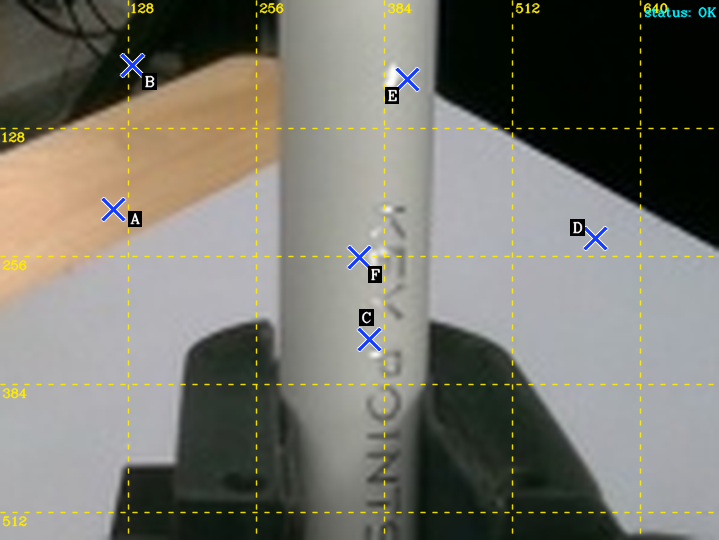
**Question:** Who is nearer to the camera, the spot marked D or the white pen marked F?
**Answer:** The white pen marked F sits closer.

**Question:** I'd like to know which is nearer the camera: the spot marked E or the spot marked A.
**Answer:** The spot marked E is closest.

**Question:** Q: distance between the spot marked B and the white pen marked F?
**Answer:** ~131.7 cm

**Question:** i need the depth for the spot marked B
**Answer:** About 134.6 cm from the camera.

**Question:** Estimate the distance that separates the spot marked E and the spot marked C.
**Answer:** The distance is about 2.2 cm.

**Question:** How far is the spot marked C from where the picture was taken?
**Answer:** Around 8.9 cm.

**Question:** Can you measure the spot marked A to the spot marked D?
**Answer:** They're about 19.1 cm apart.

